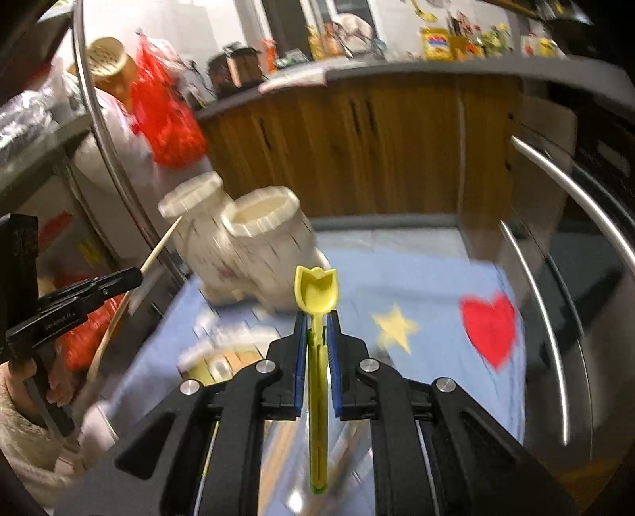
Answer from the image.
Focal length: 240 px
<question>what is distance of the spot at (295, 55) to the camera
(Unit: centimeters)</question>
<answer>Close to 114 centimeters.</answer>
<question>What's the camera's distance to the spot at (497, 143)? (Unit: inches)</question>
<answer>Maybe 19 inches.</answer>
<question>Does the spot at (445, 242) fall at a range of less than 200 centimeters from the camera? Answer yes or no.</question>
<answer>yes</answer>
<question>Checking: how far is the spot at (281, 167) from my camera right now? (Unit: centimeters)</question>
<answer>Close to 109 centimeters.</answer>
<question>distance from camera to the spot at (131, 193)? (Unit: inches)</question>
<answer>17 inches or so.</answer>
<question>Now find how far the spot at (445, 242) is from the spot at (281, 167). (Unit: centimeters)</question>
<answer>About 85 centimeters.</answer>
